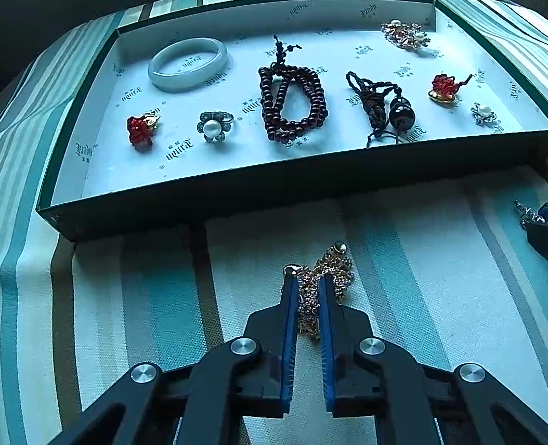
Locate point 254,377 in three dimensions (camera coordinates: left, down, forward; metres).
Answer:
(0.006, 0.038, 0.073)

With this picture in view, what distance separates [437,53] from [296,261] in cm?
24.4

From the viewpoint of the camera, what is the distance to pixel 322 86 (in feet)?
0.714

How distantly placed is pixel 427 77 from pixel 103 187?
0.256 m

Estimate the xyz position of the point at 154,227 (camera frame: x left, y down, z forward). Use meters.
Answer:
(0.065, 0.003, 0.165)

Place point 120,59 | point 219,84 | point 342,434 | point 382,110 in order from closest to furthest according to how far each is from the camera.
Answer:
point 342,434 < point 382,110 < point 219,84 < point 120,59

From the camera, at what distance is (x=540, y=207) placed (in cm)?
15.2

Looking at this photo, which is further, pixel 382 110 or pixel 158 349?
pixel 382 110

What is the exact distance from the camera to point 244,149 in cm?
18.8

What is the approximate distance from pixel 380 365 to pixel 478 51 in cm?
28.5

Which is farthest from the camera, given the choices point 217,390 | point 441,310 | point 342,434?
point 441,310

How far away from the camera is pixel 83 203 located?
0.134 meters

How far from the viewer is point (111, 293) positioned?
5.84 inches

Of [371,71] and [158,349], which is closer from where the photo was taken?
[158,349]

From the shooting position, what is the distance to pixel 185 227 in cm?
16.5

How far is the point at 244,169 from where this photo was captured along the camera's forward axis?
13.5 cm

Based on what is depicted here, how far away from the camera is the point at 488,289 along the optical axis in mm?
134

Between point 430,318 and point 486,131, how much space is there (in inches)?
5.85

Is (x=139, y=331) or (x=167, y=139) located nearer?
(x=139, y=331)

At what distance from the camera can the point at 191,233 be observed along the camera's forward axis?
0.534ft

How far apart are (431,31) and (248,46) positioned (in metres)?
0.196

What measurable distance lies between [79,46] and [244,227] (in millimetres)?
413

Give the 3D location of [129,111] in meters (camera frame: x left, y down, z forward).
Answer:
(0.113, -0.083, 0.219)
